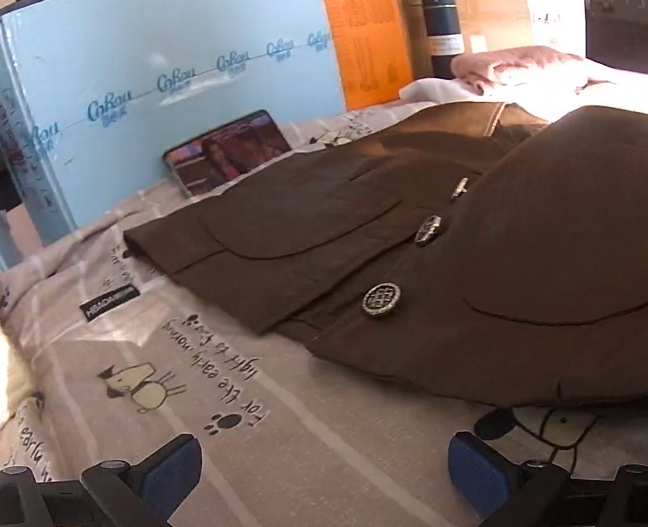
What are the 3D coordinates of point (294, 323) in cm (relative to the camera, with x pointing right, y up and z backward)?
(-1.5, -3.1, -23.1)

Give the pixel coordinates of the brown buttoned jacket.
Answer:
(445, 254)

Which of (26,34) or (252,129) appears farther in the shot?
(252,129)

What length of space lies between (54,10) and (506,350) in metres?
0.46

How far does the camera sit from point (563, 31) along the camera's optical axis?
37.95 inches

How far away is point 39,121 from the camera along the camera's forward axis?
343 mm

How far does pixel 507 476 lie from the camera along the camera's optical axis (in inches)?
3.87

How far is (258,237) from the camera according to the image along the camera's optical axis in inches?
12.47

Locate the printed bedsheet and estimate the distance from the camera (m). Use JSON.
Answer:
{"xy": [229, 399], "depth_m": 0.194}

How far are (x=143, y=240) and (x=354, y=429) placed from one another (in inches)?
9.49

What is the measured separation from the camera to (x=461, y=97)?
580mm

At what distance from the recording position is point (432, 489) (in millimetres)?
134

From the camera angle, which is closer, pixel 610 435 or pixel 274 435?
pixel 610 435

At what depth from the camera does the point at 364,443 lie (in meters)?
0.16

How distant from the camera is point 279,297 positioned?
248mm

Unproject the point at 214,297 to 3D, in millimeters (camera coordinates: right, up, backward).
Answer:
(-67, -20, -269)

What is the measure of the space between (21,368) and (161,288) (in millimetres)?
115

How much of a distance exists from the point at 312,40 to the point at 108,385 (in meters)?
0.56

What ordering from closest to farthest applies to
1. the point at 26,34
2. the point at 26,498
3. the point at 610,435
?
the point at 26,498 → the point at 610,435 → the point at 26,34
